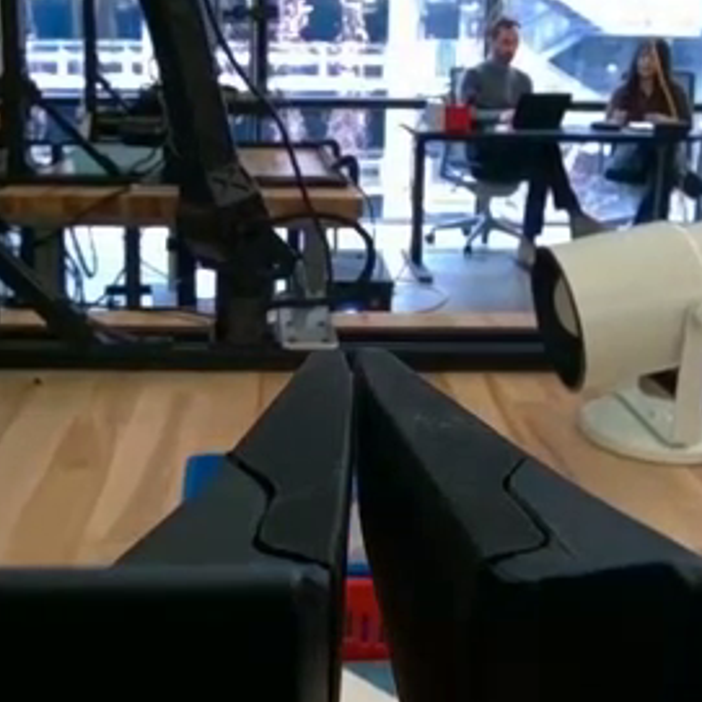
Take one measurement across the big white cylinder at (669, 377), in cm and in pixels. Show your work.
Physical size ≈ 16.7 cm
Edges: (656, 222), (677, 462)
Size in pixels = √((677 − 656)² + (462 − 222)²) = 241 px
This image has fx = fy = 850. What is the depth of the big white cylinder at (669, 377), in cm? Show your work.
Depth = focal length × physical size / size in pixels = 850 × 16.7 / 241 = 58.9 cm
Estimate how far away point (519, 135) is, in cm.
366.9
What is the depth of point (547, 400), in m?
0.70
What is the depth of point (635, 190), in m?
3.75
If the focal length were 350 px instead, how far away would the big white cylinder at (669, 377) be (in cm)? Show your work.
Depth = focal length × physical size / size in pixels = 350 × 16.7 / 241 = 24.3 cm
